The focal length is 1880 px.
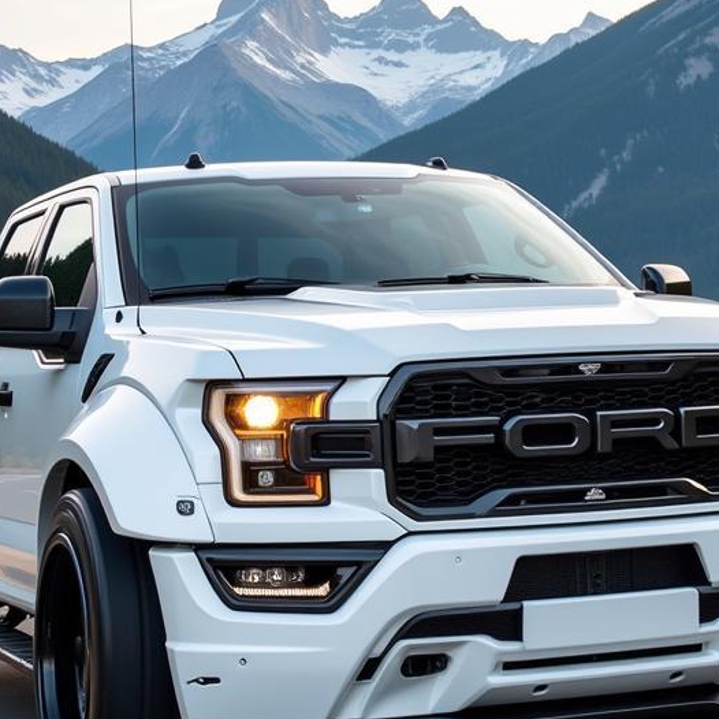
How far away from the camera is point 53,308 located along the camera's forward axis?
20.5ft

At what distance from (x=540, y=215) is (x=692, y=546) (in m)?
2.37

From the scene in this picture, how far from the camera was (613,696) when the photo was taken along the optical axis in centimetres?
504

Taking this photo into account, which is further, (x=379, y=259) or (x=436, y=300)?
(x=379, y=259)

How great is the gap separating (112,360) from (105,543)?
75 centimetres

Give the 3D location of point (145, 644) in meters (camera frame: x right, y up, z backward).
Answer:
(-0.58, -0.78, -5.13)

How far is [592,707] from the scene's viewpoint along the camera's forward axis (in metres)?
5.01

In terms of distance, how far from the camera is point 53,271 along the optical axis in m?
7.18

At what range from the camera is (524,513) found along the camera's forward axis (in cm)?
500

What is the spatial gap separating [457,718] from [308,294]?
5.22 feet

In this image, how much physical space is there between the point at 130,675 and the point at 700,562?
157 centimetres

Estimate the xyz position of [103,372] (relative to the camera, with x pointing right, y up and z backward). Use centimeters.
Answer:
(-80, -4, -590)

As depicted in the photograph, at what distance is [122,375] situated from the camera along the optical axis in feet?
18.5

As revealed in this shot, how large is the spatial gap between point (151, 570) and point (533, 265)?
2054 mm

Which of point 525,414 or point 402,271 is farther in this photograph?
point 402,271

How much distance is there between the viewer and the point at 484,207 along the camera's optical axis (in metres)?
7.03

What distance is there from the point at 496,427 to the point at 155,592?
106 cm

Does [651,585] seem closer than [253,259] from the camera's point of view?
Yes

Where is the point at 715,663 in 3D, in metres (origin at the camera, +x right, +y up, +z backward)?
(0.96, -0.82, -5.05)

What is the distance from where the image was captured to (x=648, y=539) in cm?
503

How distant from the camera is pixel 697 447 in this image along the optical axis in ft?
17.1
